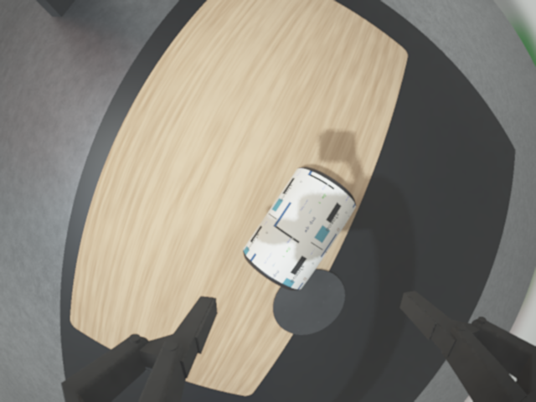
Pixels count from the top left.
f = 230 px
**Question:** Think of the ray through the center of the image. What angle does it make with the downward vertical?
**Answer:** approx. 10°

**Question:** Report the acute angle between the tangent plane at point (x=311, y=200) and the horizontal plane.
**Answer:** approx. 29°

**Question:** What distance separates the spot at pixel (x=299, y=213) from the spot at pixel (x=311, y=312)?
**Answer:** approx. 16.5 centimetres

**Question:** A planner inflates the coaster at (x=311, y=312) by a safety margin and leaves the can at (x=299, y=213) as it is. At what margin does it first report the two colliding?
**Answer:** approx. 1.7 centimetres

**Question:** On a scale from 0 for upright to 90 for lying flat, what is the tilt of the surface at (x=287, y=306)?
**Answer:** approx. 90°

